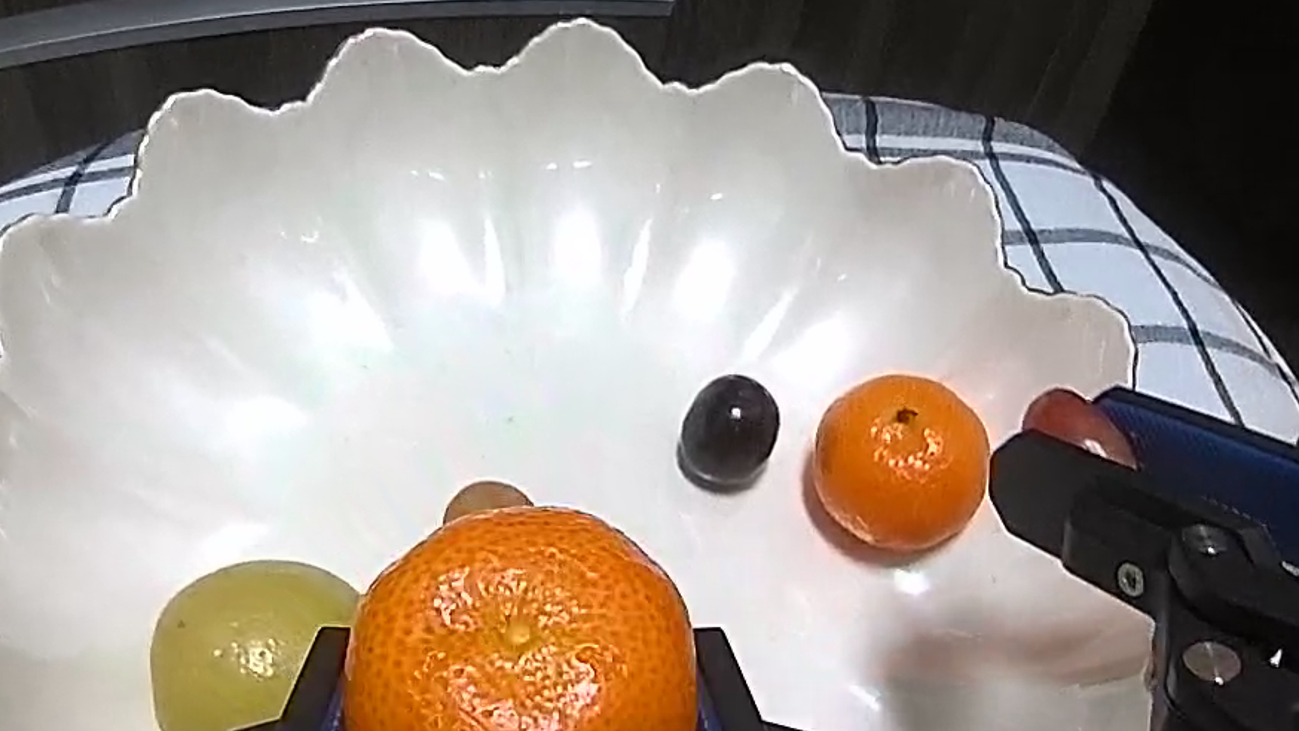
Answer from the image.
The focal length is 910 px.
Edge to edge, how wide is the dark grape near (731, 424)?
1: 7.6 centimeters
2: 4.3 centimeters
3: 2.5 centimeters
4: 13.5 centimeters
3
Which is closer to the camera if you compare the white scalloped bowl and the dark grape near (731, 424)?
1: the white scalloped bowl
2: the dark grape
2
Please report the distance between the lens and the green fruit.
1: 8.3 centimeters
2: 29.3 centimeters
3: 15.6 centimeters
3
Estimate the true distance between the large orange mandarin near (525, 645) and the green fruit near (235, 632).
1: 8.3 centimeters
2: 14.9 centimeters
1
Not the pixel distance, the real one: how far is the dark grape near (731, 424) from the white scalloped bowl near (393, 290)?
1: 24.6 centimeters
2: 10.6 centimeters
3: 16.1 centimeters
2
